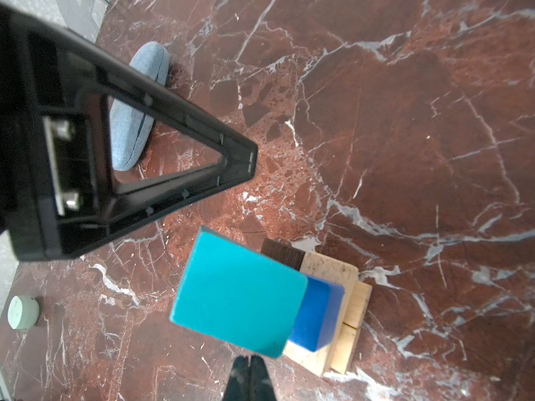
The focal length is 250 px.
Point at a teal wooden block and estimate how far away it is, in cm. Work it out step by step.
Position in the image: (241, 295)
Endpoints: (183, 273), (297, 314)
Span in the image = √((297 − 183)² + (314 − 273)²) = 121 px
Real span ≈ 4.1 cm
Depth = focal length × real span ÷ span in the image = 250 × 4.1 ÷ 121 = 8.5 cm
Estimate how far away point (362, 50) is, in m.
0.194
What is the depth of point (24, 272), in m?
0.472
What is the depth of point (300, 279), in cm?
8.9
